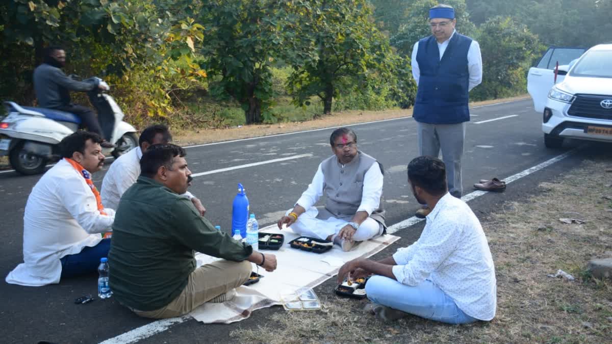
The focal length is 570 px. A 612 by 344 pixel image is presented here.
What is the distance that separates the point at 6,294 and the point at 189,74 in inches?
471

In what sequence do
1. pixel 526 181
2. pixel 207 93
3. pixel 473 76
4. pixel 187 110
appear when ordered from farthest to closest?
pixel 207 93 → pixel 187 110 → pixel 526 181 → pixel 473 76

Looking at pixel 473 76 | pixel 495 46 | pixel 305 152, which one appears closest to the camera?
pixel 473 76

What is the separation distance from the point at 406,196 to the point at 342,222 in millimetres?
2327

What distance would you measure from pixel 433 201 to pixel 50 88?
7.38 metres

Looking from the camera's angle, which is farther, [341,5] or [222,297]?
[341,5]

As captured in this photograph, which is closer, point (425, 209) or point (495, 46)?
point (425, 209)

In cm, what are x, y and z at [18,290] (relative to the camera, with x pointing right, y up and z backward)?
(-237, -98, -469)

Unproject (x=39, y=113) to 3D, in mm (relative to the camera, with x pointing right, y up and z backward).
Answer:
(-4257, 935, -9070)

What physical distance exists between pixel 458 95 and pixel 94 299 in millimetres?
4691

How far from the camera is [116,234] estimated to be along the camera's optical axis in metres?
3.96

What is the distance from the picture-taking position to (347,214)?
240 inches

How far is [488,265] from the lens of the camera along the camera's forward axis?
13.0 ft

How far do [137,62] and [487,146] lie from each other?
8.02m

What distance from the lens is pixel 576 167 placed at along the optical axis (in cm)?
1007

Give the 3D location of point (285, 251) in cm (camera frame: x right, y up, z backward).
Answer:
(-20, -81, -576)

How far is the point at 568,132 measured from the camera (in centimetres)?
1066

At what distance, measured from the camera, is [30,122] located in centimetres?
888

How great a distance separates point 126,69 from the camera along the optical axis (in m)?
12.8

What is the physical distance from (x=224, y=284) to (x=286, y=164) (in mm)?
5838

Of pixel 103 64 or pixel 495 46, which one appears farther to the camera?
pixel 495 46

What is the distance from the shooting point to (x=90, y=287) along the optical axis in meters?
4.78

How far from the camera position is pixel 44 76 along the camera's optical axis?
9.04 meters
